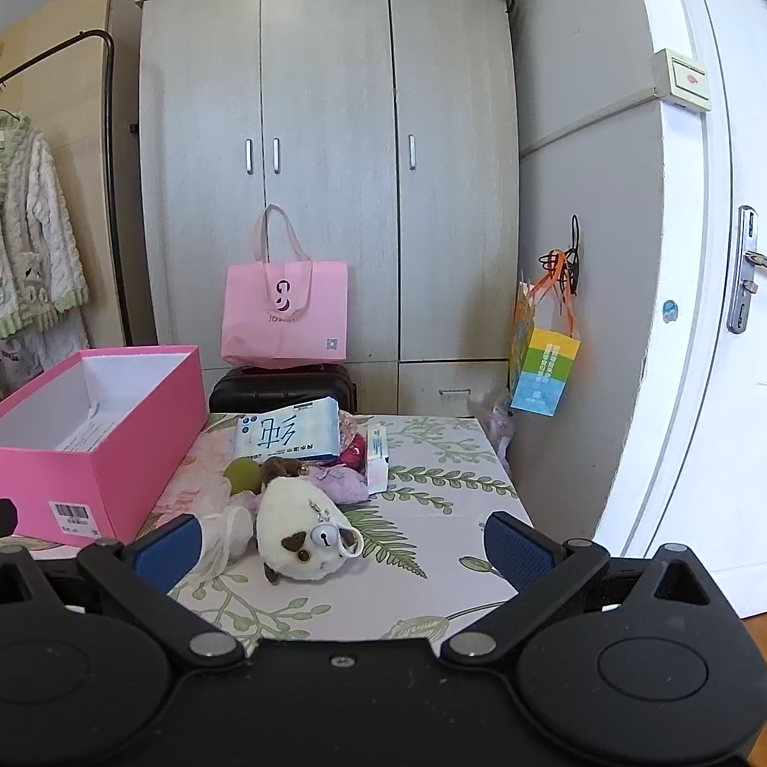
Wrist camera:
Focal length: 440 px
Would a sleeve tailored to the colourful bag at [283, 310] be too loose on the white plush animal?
yes
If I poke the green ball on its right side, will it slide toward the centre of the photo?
no
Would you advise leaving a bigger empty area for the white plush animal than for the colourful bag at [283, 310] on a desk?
no
